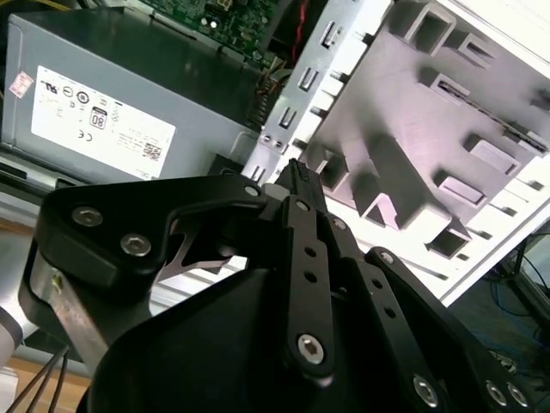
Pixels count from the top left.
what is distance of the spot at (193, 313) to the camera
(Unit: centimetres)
About 7 cm.

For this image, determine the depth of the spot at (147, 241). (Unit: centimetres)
About 8 cm.

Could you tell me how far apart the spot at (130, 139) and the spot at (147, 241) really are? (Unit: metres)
About 0.14 m.

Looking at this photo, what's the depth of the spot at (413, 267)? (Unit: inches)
About 18 in.

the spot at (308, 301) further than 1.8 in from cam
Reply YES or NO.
YES.

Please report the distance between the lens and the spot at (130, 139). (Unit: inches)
About 8 in.

